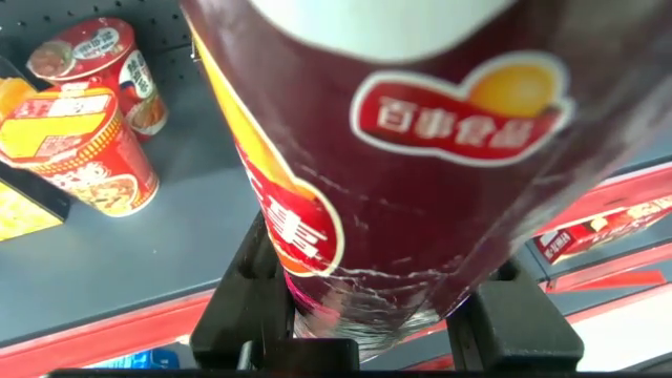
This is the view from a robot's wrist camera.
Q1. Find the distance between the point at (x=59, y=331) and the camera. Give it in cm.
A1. ~30.0 cm

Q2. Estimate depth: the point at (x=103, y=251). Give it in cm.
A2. ~33.6 cm

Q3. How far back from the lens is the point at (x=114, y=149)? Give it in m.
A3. ~0.299 m

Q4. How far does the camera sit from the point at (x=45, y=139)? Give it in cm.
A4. ~27.8 cm

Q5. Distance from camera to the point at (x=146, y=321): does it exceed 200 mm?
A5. yes

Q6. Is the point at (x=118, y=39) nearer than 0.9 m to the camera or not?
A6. yes

